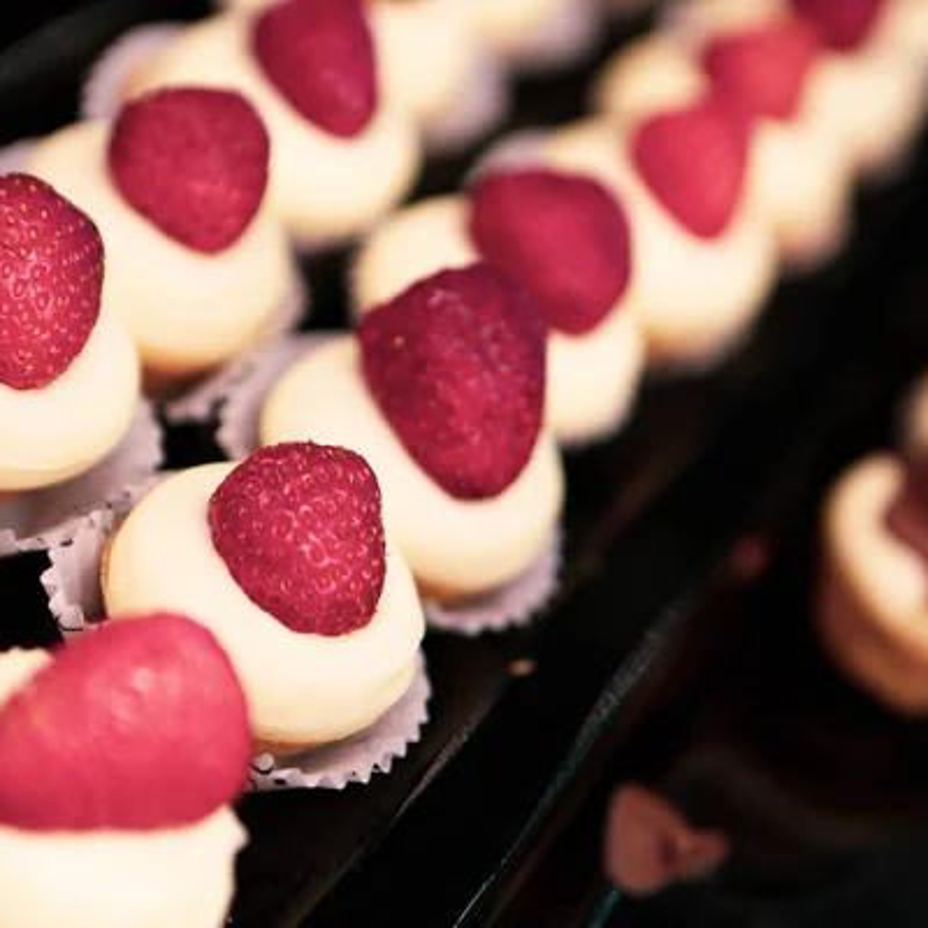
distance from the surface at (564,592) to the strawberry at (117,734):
10.5 cm
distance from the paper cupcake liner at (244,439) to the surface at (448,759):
5.2 cm
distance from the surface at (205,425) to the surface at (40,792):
8.8 cm
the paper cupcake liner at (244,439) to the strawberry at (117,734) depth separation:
7.2 cm
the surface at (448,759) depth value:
28.2 cm
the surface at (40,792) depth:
22.5 cm
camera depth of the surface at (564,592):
31.6 cm
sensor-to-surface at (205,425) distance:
30.3 cm
